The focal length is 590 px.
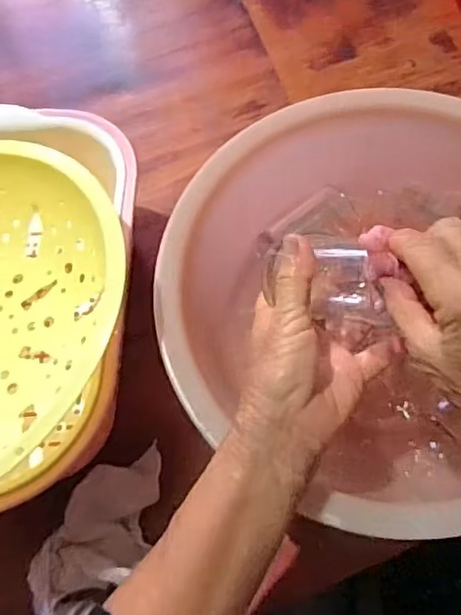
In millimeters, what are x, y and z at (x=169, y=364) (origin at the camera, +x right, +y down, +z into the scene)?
(-38, 35, 400)

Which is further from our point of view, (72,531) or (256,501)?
(72,531)

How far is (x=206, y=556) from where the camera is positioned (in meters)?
0.311

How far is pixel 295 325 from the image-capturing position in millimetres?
335

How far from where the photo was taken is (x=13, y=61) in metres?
0.687

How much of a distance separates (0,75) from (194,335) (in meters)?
0.452

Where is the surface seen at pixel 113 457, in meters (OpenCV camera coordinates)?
(-0.086, 0.111, 0.480)

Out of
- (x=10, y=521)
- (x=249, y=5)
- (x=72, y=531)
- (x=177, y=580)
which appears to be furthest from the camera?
(x=249, y=5)

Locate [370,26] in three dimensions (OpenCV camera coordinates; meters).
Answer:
(0.161, -0.325, 0.634)

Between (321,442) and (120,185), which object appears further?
(120,185)

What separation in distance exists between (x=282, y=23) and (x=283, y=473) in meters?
0.529

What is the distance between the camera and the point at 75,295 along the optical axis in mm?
448

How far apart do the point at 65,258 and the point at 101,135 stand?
103mm

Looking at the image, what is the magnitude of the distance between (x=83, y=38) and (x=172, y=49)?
111 millimetres

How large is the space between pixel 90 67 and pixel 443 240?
0.513m

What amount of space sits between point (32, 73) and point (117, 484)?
47.0cm

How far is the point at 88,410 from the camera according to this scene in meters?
0.387

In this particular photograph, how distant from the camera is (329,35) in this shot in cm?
63.5

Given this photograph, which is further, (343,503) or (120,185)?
(120,185)

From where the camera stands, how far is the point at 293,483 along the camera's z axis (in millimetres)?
323

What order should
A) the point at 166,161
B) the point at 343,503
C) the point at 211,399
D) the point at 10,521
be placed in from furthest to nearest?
1. the point at 166,161
2. the point at 10,521
3. the point at 211,399
4. the point at 343,503

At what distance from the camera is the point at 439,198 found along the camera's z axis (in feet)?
1.663

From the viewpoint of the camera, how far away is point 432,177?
0.499 metres
